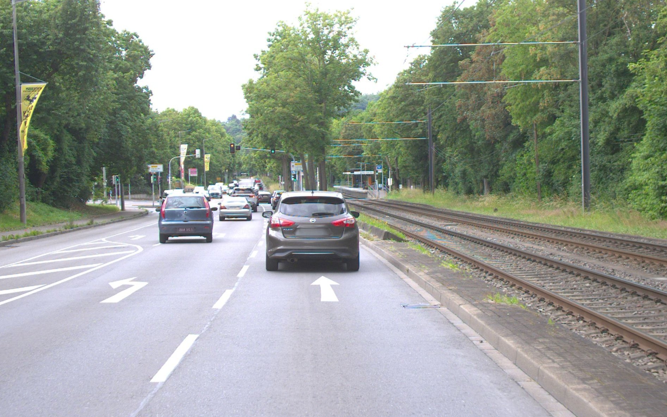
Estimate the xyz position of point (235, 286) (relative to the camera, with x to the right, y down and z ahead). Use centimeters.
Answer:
(-157, 125, 1936)

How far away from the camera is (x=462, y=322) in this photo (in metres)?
14.1

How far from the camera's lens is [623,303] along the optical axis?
57.0 feet

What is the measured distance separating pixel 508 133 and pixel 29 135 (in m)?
28.7

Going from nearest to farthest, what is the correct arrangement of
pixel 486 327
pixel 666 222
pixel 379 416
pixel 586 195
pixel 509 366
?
pixel 379 416, pixel 509 366, pixel 486 327, pixel 666 222, pixel 586 195

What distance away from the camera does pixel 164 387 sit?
31.1ft

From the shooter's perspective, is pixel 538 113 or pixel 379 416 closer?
pixel 379 416

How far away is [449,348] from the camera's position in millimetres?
11653

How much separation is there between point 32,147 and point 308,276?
49.9m

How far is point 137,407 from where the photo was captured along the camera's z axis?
849cm

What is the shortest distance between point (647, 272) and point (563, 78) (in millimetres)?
36096

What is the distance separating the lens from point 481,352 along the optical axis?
37.8 ft

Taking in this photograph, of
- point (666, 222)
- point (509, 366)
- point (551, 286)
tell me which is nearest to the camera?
point (509, 366)

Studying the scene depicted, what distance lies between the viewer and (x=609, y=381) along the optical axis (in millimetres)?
8678

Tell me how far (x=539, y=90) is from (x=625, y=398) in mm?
53891

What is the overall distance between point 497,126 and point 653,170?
27799 millimetres

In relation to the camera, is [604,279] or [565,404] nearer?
[565,404]

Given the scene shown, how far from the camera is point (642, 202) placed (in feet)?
162

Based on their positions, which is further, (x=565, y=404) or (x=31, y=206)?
(x=31, y=206)

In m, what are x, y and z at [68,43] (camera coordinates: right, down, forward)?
(-13.19, -8.17, 59.94)

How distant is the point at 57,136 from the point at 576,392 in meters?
65.5

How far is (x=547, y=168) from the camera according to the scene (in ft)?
211

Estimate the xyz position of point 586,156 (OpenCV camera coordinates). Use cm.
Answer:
(1247, -255, 5932)
